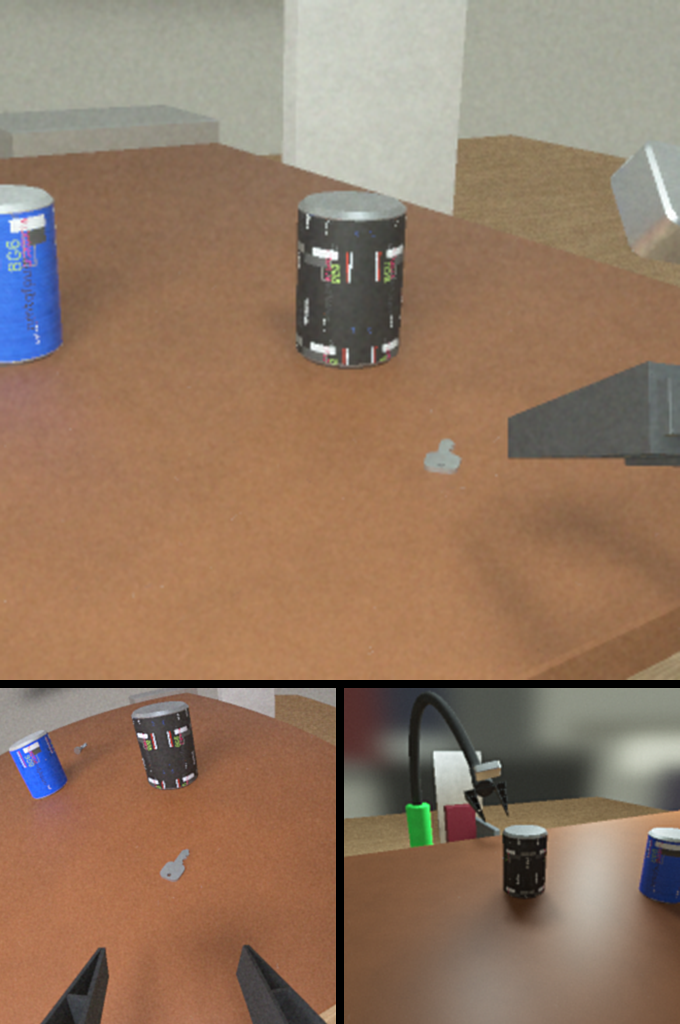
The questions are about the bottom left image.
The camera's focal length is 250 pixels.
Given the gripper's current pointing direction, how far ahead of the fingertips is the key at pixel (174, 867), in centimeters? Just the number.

13.0

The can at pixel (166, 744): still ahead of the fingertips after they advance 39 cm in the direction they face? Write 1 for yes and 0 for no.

0

